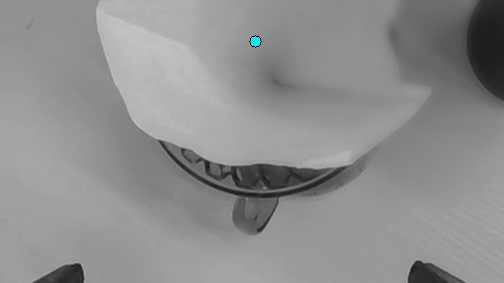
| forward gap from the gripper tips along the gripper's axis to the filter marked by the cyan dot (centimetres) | 15 |
